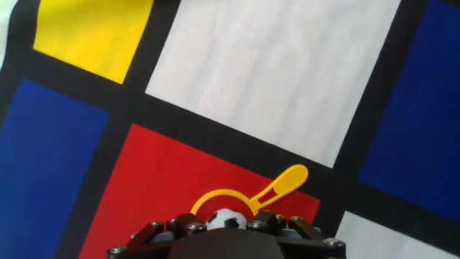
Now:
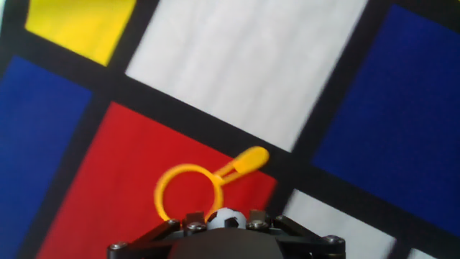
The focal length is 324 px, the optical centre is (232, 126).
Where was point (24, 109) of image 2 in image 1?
[33, 137]
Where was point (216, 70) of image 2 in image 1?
[245, 81]
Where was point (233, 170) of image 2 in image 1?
[272, 193]
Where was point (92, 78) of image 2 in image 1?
[108, 98]
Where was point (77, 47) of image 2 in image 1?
[91, 65]
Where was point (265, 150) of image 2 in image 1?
[305, 168]
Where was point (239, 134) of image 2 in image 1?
[275, 152]
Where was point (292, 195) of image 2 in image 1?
[343, 217]
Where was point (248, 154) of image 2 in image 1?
[286, 173]
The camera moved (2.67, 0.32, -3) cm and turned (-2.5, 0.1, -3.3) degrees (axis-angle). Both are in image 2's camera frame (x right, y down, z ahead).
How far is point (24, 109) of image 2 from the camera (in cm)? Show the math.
In image 1: (33, 137)
Lens distortion: small
Without the rotation = (33, 137) rotated by (2.5, -0.1, 3.3) degrees = (32, 111)
Parallax in x = 32 − 24 = 8 px, too small to triangulate
Depth ≈ 30.2 cm
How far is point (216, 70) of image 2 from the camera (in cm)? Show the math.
In image 1: (245, 81)
Lens distortion: small
Without the rotation = (245, 81) rotated by (2.5, -0.1, 3.3) degrees = (248, 67)
Parallax in x = 248 − 216 = 32 px
Pixels from centre = 248 − 232 = 16 px
Depth = (focal length × move right − pixels from centre × move ahead) ÷ parallax = (324 × 2.67 − 16 × (-3)) ÷ 32 = (865.08 − (-48)) ÷ 32 = 913.08 ÷ 32 = 28.5 cm
